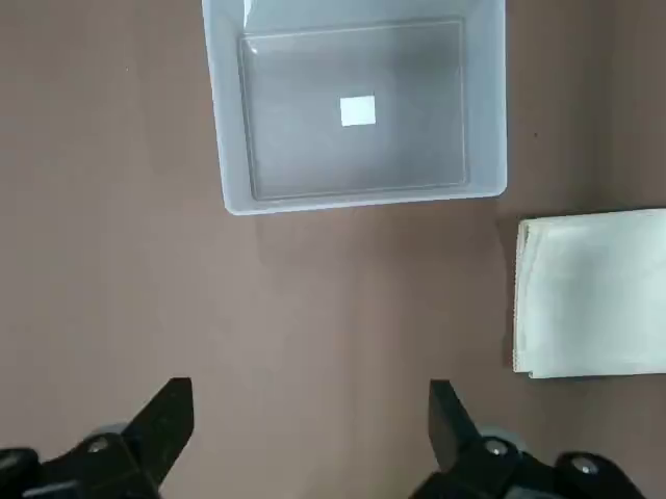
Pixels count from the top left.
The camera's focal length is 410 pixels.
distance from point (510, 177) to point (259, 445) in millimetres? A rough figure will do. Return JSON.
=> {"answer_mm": 542}
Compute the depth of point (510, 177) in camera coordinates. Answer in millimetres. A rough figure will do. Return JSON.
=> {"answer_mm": 554}
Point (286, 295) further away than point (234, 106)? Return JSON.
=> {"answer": true}
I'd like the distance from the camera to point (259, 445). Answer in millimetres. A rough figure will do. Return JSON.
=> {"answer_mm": 620}
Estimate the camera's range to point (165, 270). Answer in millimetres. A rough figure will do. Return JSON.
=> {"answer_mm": 576}
